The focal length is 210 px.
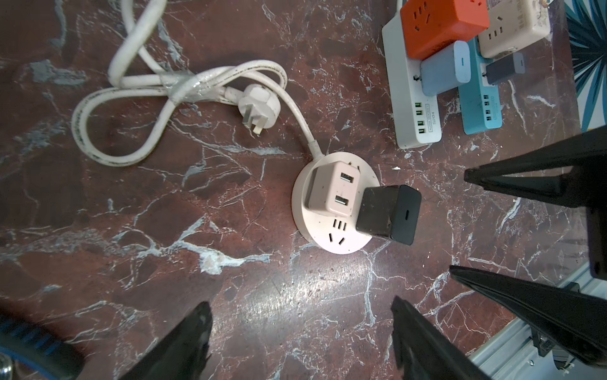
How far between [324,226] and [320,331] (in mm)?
117

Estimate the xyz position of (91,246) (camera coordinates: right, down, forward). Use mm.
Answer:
(-165, 42, 166)

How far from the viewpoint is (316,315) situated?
23.7cm

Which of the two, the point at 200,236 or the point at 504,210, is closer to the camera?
the point at 200,236

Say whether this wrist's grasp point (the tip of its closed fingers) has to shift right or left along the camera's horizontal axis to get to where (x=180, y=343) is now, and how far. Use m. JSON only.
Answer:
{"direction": "left", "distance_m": 0.041}

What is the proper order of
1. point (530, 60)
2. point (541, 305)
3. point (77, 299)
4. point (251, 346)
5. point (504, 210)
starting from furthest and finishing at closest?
point (530, 60) > point (504, 210) > point (251, 346) > point (77, 299) > point (541, 305)

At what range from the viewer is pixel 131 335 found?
173 millimetres

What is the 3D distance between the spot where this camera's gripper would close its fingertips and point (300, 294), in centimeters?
14.6

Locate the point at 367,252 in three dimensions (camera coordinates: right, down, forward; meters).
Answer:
(0.082, 0.074, 0.268)

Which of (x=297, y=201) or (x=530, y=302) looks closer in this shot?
(x=530, y=302)

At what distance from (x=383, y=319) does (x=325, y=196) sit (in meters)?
0.202

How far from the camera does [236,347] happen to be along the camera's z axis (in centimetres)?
20.4

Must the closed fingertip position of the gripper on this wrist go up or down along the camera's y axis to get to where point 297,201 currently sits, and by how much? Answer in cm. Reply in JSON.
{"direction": "up", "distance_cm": 3.9}

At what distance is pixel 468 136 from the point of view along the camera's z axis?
0.358 metres

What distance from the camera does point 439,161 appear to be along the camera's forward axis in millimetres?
327

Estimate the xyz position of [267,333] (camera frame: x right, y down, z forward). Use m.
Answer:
(-0.035, 0.137, 0.216)

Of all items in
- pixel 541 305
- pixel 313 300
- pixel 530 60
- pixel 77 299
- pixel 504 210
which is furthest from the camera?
pixel 530 60

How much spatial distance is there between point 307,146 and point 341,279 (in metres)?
0.151

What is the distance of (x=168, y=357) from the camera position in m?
0.065

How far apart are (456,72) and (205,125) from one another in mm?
273

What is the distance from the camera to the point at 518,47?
0.302 meters

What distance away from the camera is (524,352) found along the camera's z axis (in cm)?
39.0

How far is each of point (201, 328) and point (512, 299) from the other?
177 millimetres

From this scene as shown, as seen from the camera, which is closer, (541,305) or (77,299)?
(541,305)

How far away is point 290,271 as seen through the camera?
0.227 m

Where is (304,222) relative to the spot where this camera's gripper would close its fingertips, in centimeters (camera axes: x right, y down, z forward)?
(0.2, -2.1, 10.9)

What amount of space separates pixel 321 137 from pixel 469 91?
0.274 meters
